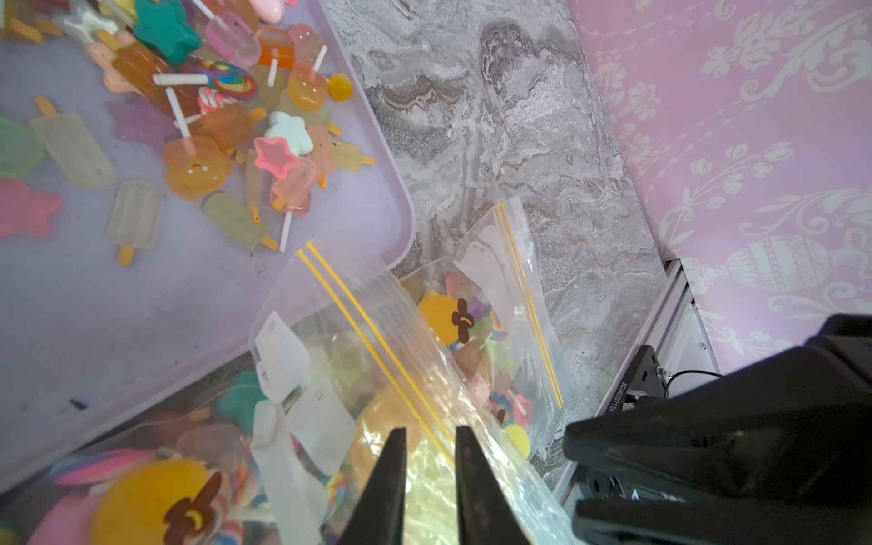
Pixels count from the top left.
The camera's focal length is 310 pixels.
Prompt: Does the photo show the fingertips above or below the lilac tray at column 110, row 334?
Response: below

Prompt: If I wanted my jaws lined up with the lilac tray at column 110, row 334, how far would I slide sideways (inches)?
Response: 5.0 in left

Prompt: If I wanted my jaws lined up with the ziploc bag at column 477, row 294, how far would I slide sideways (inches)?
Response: 1.1 in right

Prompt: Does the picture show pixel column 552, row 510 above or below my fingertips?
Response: below

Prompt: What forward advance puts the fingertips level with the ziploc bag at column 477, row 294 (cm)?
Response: 10.4 cm

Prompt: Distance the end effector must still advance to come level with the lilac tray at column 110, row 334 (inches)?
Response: 1.4 in

